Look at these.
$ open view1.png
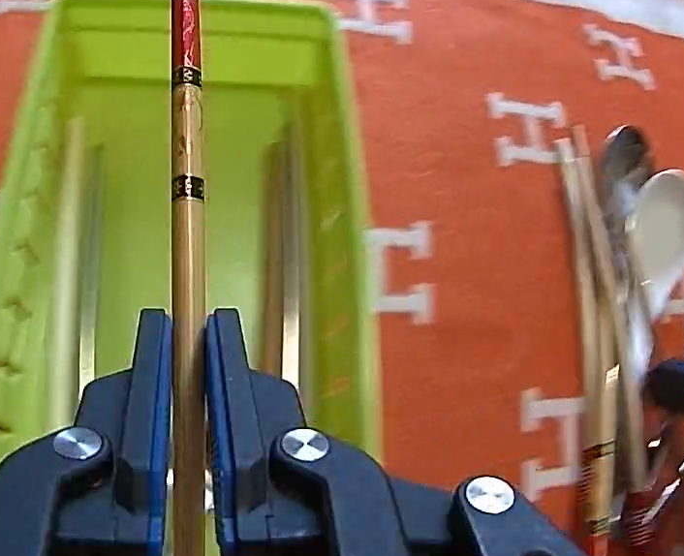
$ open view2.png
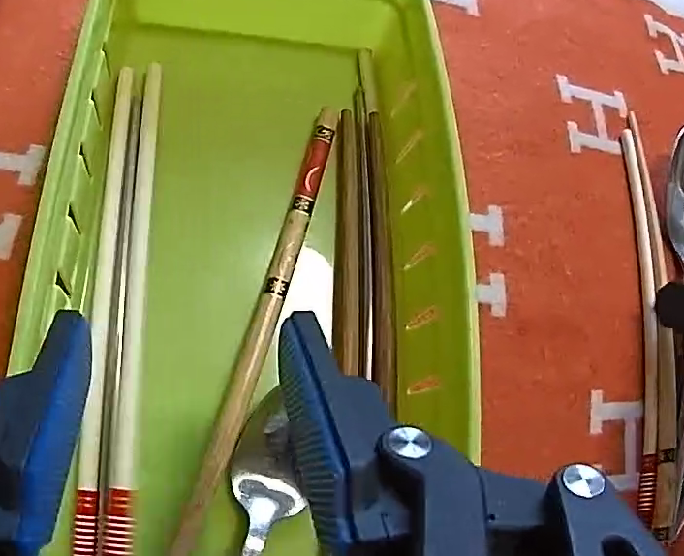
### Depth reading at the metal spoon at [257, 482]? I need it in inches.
6.5 in

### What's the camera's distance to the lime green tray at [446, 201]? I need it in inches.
7.0 in

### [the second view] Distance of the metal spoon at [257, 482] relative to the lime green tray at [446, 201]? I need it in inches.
3.8 in

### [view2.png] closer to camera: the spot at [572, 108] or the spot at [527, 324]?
the spot at [527, 324]

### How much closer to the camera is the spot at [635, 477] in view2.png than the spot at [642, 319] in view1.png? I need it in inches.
1.6 in

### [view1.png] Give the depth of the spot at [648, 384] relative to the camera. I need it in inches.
9.0 in

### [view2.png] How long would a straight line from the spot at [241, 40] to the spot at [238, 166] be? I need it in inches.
2.3 in

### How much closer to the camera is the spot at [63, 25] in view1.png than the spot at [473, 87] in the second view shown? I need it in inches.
1.8 in

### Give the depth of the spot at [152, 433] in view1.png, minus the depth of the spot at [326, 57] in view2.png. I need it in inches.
-5.8 in

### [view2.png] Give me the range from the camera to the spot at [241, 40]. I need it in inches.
8.8 in

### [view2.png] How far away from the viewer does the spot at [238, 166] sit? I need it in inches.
8.1 in

